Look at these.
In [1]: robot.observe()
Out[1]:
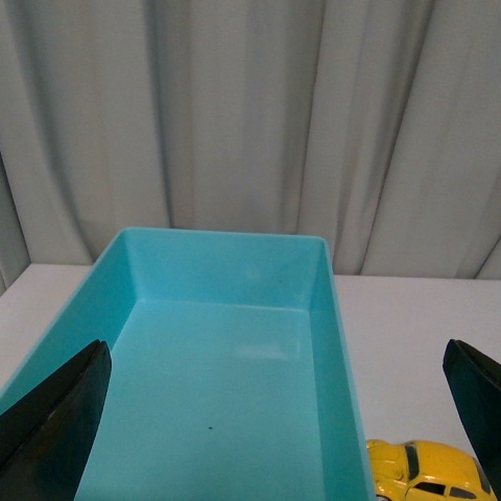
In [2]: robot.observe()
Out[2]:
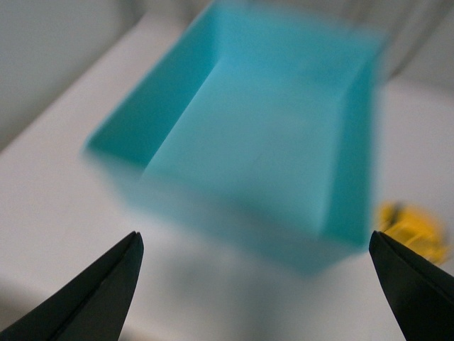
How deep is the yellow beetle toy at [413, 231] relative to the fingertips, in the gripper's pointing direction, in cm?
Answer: Estimated 14.1 cm.
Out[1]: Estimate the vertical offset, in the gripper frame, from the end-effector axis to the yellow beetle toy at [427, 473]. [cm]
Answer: Looks like 21.4 cm down.
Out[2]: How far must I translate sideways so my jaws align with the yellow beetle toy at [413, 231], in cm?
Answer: 18.1 cm right, roughly.
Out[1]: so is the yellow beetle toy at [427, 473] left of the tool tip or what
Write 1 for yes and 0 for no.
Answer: 0
